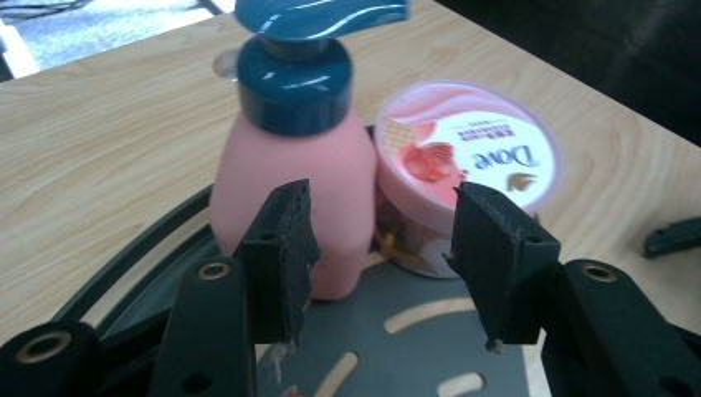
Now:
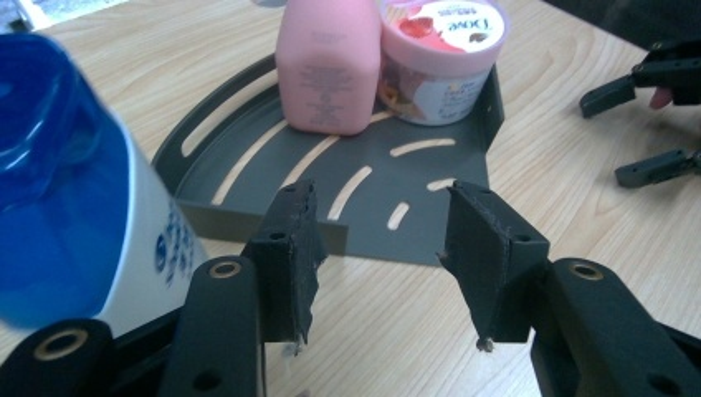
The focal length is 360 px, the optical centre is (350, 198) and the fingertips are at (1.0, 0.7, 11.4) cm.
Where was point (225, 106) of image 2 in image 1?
[144, 262]
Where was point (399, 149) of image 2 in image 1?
[397, 320]
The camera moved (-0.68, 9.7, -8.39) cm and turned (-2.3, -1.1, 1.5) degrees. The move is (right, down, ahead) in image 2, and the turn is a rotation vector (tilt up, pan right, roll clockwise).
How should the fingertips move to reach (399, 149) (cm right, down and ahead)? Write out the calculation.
Match in image 1: (397, 320)
Lens distortion: small
Corrected for the turn = (397, 320) rotated by (2.3, 1.1, -1.5) degrees = (406, 303)
Disparity in y = 303 - 149 = 154 px
Pixels from centre = 303 - 198 = 105 px
Depth = (focal length * move down - pixels from centre * move ahead) / disparity = (360 * 9.7 - 105 * (-8.39)) / 154 = (3492 - (-880.95)) / 154 = 4372.95 / 154 = 28.4 cm
Right of the camera = (x - centre x) * depth / focal length = (399 - 350) * 28.4 / 360 = 3.9 cm
Down from the camera = (y - centre y) * depth / focal length = (149 - 198) * 28.4 / 360 = -3.9 cm
Offset = (right, down, depth) - fingertips = (3.9, -3.9, 28.4) - (1.0, 0.7, 11.4) = (2.9, -4.6, 17.0) cm
Between the fingers? no
